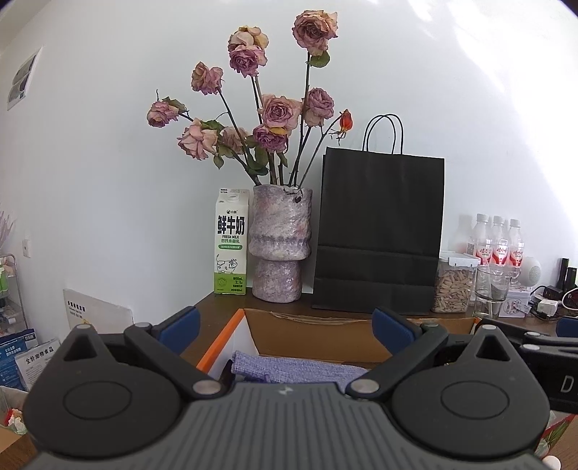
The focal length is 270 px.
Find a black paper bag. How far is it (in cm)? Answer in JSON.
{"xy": [382, 203], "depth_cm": 50.3}
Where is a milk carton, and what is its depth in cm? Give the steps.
Pixel: (231, 214)
Endpoints: (229, 293), (232, 189)
Apparent span = √((232 - 229)² + (293 - 189)²) = 104 px
Actual span ≈ 23.0 cm
Distance from the camera = focal length × actual span / apparent span = 270 × 23.0 / 104 = 59.7 cm
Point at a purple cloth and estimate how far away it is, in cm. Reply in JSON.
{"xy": [253, 367], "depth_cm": 17.2}
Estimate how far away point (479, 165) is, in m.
0.542
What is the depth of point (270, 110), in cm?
40.9
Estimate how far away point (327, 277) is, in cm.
52.5
